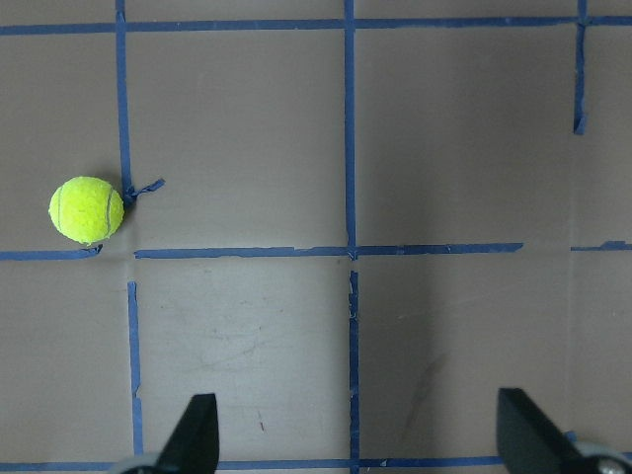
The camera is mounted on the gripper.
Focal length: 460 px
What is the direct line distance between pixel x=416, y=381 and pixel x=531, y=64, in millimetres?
Around 363 millimeters, point to point.
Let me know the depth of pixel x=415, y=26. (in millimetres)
Close to 478 millimeters.
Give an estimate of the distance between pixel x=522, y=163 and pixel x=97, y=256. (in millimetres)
Approximately 469 millimeters.
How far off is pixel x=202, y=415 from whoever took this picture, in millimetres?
Somewhere near 130 millimeters.
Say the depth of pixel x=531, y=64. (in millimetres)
Somewhere near 481 millimeters.
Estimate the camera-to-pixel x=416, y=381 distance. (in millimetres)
Its depth is about 505 millimeters.
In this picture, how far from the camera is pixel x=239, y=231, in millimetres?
About 493 millimeters.
